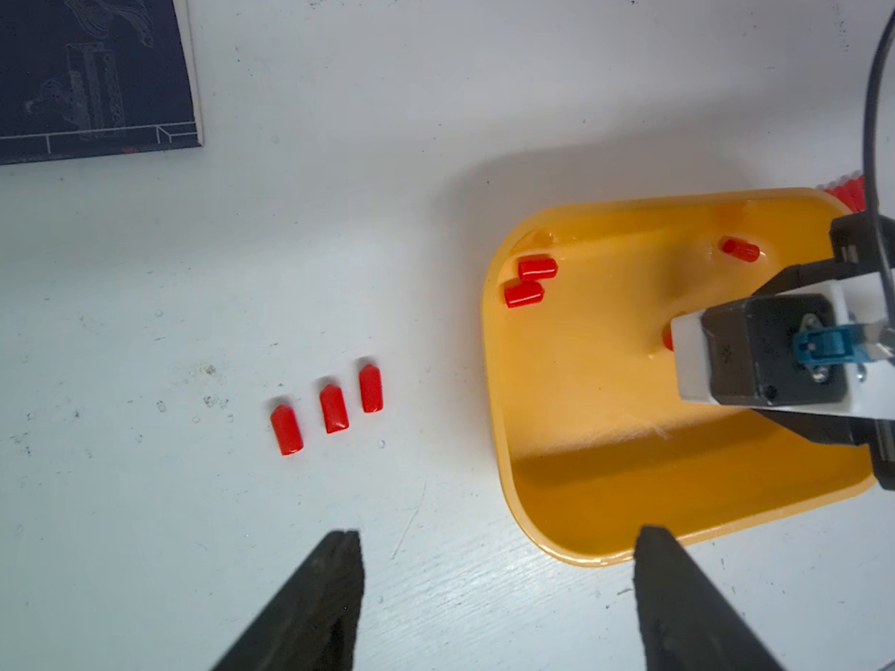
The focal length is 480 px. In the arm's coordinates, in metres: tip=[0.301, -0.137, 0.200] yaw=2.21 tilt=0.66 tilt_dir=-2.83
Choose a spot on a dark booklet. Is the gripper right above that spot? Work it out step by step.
Dark booklet: pixel (4, 31)
Where the gripper would land: (421, 423)
Error right in the picture ≈ -0.209 m
Error up in the picture ≈ 0.184 m
Picture right, in the arm's axes = (cos(yaw), sin(yaw)) = (cos(2.21), sin(2.21)) = (-0.597, 0.803)
Picture up, in the arm's axes = (-sin(yaw), cos(yaw)) = (-0.803, -0.597)
Move = error right × picture right + error up × picture up = -0.209 × (-0.597, 0.803) + 0.184 × (-0.803, -0.597) = (-0.023, -0.278) m
Target = tip + move = (0.301, -0.137) + (-0.023, -0.278) = (0.278, -0.415) m
Distance to move = √((-0.023)² + (-0.278)²) = 0.279 m
Lined up (within 0.02 m)? 0.279 ≥ 0.02, so no
